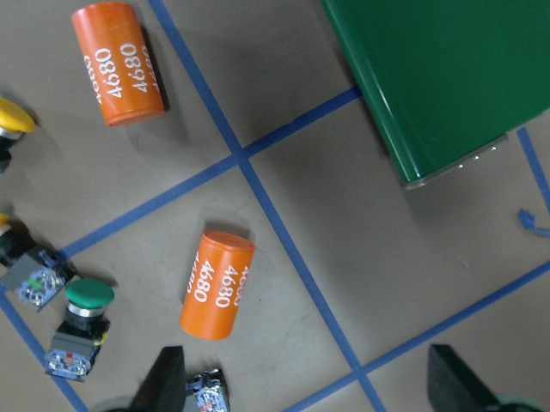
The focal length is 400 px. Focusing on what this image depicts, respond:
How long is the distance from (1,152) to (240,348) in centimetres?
25.9

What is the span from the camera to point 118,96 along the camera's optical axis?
0.284m

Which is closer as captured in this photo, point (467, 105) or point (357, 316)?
point (467, 105)

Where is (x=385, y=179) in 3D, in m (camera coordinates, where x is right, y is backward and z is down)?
(0.097, -0.361, -0.023)

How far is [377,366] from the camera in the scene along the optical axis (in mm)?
391

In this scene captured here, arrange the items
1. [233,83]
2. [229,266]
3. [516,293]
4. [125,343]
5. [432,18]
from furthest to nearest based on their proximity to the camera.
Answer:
[516,293] > [125,343] > [233,83] > [229,266] > [432,18]

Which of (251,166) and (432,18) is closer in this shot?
(432,18)

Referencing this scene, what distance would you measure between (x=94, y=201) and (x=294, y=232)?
17.4 centimetres

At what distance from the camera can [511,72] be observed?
28.2cm

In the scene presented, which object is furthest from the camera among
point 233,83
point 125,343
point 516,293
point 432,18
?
point 516,293

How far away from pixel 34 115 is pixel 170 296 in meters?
0.189

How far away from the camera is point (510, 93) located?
0.932 ft

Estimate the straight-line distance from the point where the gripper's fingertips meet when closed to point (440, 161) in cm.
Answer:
18.8

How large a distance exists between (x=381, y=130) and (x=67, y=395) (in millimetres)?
360

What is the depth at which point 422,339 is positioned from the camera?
391 millimetres

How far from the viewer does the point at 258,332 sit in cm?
37.3

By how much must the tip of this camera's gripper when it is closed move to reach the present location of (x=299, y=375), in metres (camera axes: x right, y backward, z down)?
(0.008, -0.223, 0.106)

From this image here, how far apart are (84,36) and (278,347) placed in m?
0.304

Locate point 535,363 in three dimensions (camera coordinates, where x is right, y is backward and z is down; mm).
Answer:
(267, -410, 164)

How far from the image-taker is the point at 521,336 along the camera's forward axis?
403 millimetres

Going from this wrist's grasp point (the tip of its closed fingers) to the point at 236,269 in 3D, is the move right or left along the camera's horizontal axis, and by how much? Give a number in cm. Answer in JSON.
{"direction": "left", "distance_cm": 4.5}

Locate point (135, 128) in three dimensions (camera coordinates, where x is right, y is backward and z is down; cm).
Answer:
(-12.0, -33.2, -6.5)

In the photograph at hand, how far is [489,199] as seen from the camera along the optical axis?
376 mm

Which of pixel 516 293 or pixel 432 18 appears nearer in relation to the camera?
pixel 432 18

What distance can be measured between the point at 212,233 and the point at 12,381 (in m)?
0.230

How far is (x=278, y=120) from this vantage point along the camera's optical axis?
343mm

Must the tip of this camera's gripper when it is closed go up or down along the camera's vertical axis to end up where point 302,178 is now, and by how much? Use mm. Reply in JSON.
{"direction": "up", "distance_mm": 83}
